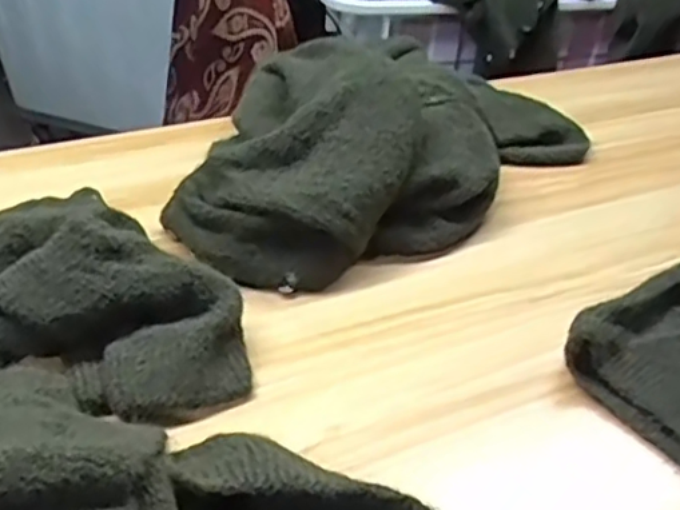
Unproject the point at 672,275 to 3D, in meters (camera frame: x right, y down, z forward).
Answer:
(0.318, 0.020, 0.712)

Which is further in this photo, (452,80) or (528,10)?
(528,10)

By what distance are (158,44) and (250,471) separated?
1687mm

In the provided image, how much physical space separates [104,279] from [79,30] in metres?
1.702

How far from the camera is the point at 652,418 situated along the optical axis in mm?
586

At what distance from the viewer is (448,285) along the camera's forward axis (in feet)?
2.487

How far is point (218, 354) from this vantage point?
61.5 centimetres

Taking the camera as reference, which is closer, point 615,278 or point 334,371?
point 334,371

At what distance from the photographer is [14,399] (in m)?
0.462

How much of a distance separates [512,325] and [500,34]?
98.2 centimetres

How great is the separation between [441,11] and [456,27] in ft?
0.163

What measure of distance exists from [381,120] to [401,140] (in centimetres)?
3.0

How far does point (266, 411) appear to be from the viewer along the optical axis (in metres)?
0.598

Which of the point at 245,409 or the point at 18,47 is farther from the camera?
the point at 18,47

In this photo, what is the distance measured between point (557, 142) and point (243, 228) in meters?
0.494

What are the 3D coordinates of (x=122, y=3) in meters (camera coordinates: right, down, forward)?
(-0.572, -0.661, 1.961)

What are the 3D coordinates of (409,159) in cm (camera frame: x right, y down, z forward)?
(7.3, -10.1, 78.7)

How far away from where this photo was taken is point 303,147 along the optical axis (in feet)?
2.527

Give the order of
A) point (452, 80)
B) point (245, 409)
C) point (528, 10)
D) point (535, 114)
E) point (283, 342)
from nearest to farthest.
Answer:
point (245, 409) → point (283, 342) → point (452, 80) → point (535, 114) → point (528, 10)

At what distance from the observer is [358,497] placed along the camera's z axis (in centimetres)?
46.9

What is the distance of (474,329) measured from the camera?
0.713 meters

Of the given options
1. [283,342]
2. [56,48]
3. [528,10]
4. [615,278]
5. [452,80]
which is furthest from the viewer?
[56,48]

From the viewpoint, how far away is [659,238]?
85.1 cm
